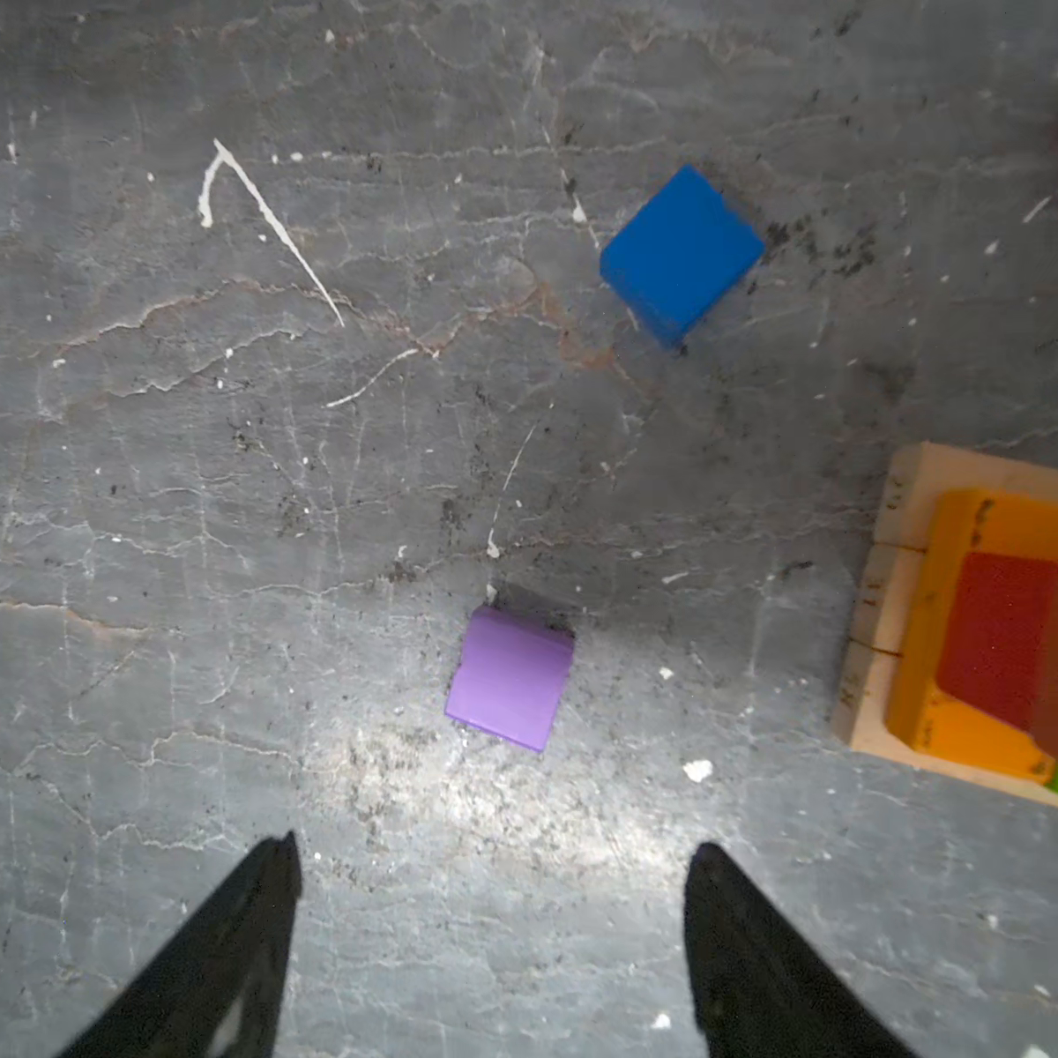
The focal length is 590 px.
Toward the orange block at 981,519, how far does the small purple wooden cube at 517,659 need to go in each camera direction: left/right, up/down, forward/back? (in cm) Round it. Count right and up and forward as positive. Answer: (10, 4, -3)
Which direction, right or left, gets the small purple wooden cube at 517,659 over to the blue cube at 681,251? Answer: right
Relative to the photo, should the orange block at 981,519 be pushed down or up so it arrives at the blue cube at 681,251? Answer: up
Suppose the fingers open to 1.7 cm. Is the small purple wooden cube at 517,659 narrow enough to slip between them? Yes or no? Answer: no
